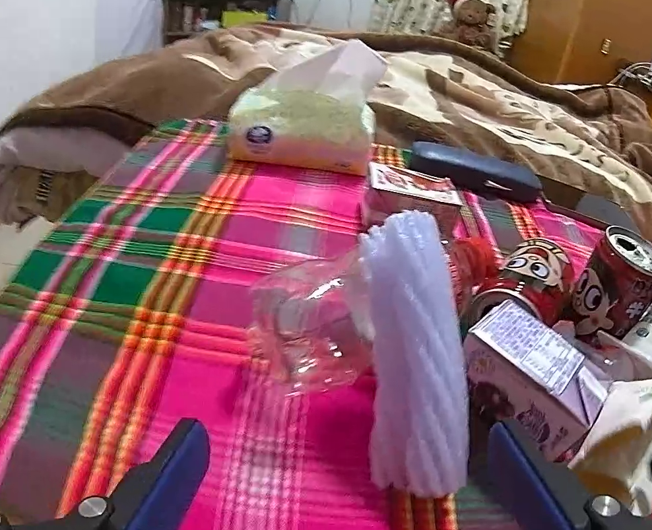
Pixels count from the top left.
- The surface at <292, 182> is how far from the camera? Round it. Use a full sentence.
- The surface at <292, 182> has a depth from the camera of 36 centimeters.
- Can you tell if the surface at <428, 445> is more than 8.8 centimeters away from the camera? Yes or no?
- Yes.
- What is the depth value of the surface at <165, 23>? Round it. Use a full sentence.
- The range from the camera to the surface at <165, 23> is 197 centimeters.
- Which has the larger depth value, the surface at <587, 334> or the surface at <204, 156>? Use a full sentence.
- From the camera's viewpoint, the farther of the surface at <587, 334> and the surface at <204, 156> is the surface at <204, 156>.
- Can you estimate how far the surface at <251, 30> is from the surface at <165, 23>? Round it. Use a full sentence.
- Between the surface at <165, 23> and the surface at <251, 30>, the distance is 104 centimeters.
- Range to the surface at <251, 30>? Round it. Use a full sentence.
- The surface at <251, 30> has a depth from the camera of 137 centimeters.
